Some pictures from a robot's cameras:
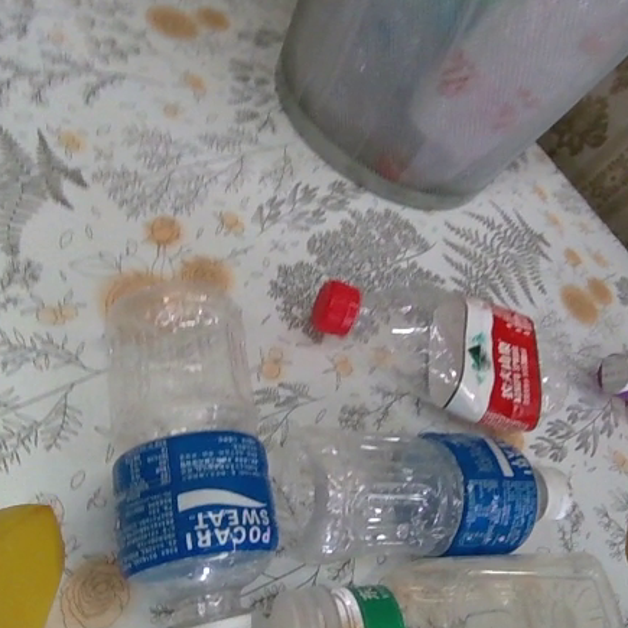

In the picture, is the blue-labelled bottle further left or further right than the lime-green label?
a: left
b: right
a
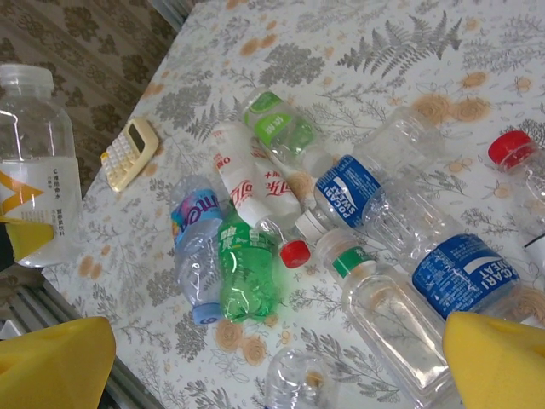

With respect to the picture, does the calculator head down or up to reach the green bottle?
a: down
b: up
a
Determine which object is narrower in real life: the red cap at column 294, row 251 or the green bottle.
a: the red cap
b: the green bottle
a
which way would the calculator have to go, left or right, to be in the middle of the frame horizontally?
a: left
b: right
b
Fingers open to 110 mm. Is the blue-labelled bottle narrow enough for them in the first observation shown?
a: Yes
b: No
a
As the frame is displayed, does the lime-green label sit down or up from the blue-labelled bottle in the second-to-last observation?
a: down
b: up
a
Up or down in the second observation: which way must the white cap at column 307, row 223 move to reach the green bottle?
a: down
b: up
a
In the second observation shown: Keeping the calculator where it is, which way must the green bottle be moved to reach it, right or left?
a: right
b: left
b
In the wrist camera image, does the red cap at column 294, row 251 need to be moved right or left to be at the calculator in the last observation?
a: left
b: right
a
